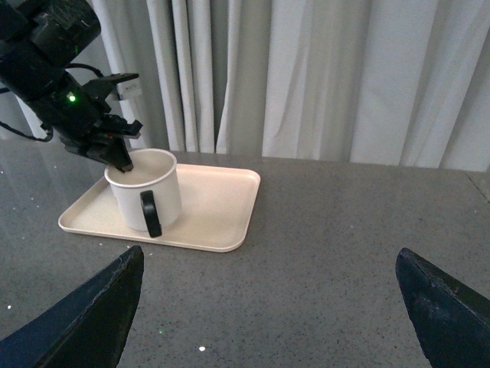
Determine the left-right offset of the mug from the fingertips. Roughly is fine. For the fingers to line up with the mug, the hand should shift 0.14 m left.
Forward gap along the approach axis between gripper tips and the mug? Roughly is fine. The remaining forward travel before the fingers are even with the mug is 0.27 m.
